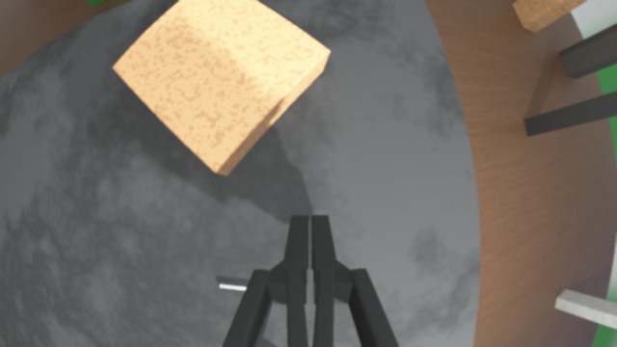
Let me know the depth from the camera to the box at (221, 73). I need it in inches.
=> roughly 5.0 in
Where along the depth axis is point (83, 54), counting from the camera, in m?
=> roughly 0.143 m
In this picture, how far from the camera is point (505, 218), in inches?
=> roughly 42.3 in
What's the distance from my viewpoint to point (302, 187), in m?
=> roughly 0.159 m
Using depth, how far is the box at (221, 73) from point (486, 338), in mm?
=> roughly 1842 mm
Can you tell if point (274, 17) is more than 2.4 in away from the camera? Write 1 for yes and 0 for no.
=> 1
